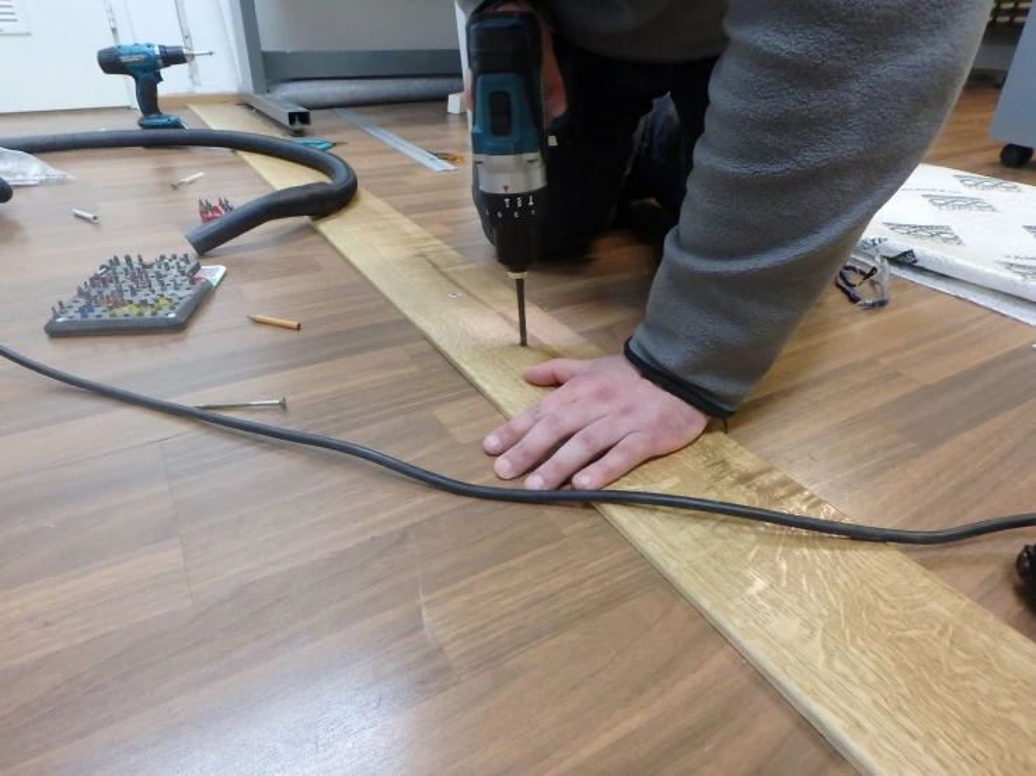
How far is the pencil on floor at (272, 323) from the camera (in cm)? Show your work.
Opposite edges: (248, 317), (301, 327)
True span ≈ 7.0 cm
Apparent span = √((301 − 248)² + (327 − 317)²) = 54 px
Focal length ≈ 660 px
Depth = focal length × true span / apparent span = 660 × 7.0 / 54 = 85.6 cm
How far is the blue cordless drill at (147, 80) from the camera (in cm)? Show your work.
Opposite edges: (96, 56), (212, 55)
True span ≈ 33.4 cm
Apparent span = √((212 − 96)² + (56 − 55)²) = 116 px
Depth = focal length × true span / apparent span = 660 × 33.4 / 116 = 190.0 cm
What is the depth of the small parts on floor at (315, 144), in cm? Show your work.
Opposite edges: (293, 140), (334, 146)
True span ≈ 11.3 cm
Apparent span = √((334 − 293)² + (146 − 140)²) = 41 px
Depth = focal length × true span / apparent span = 660 × 11.3 / 41 = 181.9 cm
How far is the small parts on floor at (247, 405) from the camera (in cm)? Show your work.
Opposite edges: (197, 406), (286, 403)
True span ≈ 9.4 cm
Apparent span = √((286 − 197)² + (406 − 403)²) = 89 px
Depth = focal length × true span / apparent span = 660 × 9.4 / 89 = 69.7 cm
